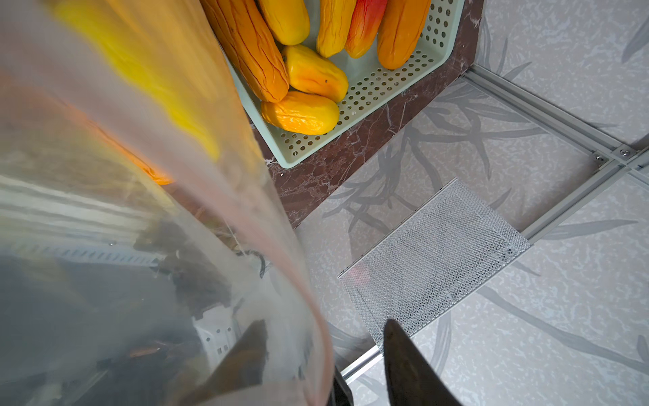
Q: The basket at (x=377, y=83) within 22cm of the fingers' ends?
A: No.
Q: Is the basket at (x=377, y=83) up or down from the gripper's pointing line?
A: Up.
